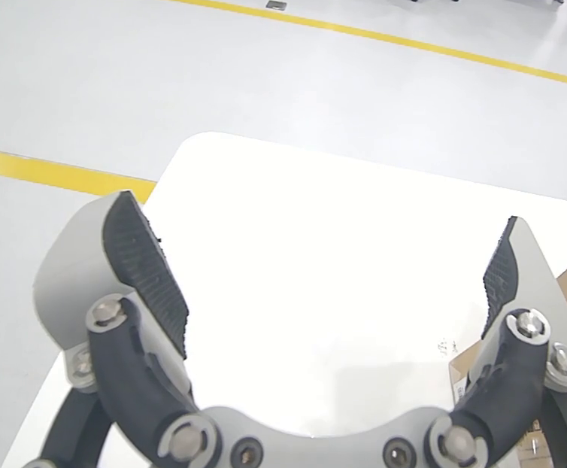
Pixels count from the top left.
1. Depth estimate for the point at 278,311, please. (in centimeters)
42.1 cm
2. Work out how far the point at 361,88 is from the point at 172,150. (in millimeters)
919 mm
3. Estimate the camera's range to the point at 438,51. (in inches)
74.6 in
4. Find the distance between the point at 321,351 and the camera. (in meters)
0.397 m
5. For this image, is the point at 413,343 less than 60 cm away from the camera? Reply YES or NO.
YES
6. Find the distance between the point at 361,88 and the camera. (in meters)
1.661 m
